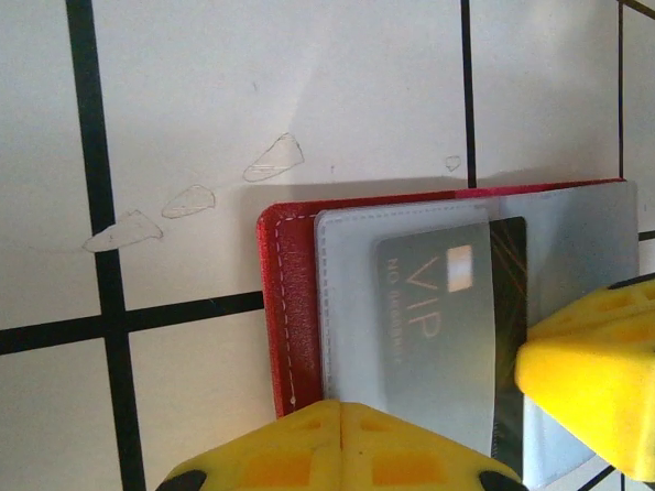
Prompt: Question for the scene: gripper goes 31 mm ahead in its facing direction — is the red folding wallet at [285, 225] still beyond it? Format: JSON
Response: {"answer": false}

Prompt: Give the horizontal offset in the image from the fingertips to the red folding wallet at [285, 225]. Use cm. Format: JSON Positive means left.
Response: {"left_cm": 1.0}

